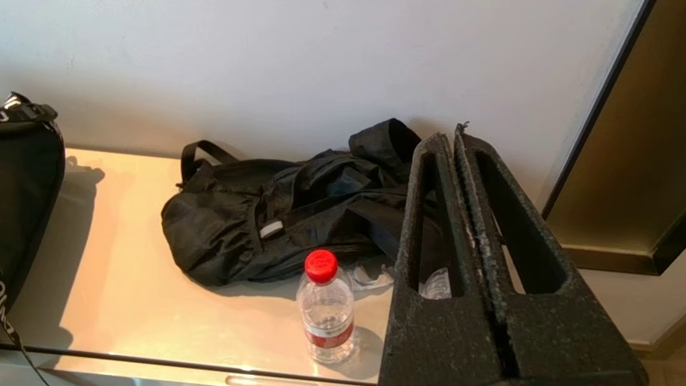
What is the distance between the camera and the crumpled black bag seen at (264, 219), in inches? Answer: Approximately 26.7 in.
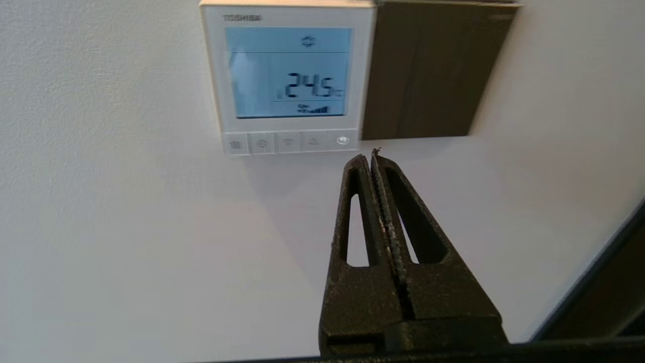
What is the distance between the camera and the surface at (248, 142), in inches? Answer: Approximately 8.3 in.
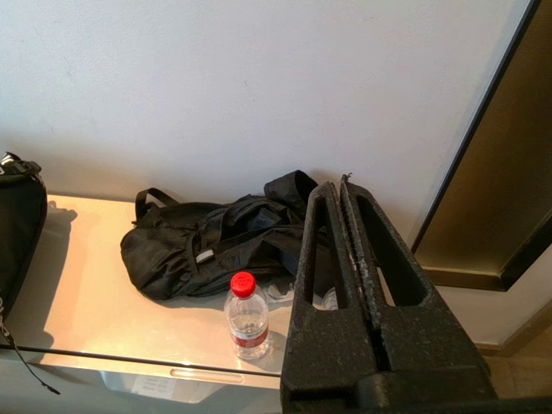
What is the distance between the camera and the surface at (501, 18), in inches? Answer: Approximately 18.7 in.
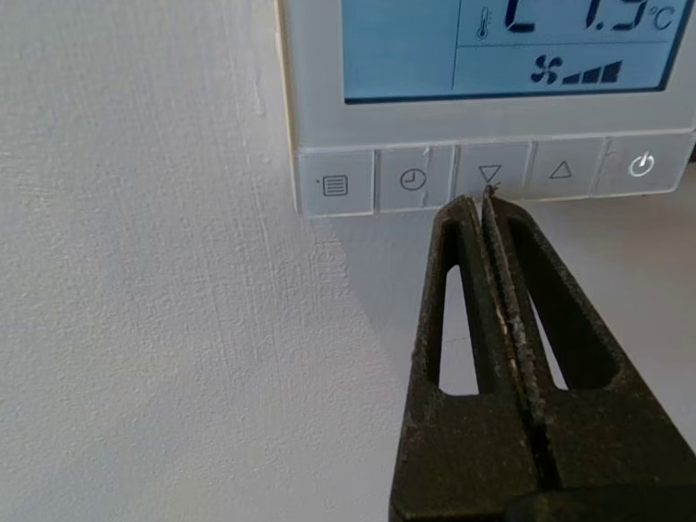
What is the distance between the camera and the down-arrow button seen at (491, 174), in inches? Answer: Approximately 4.7 in.
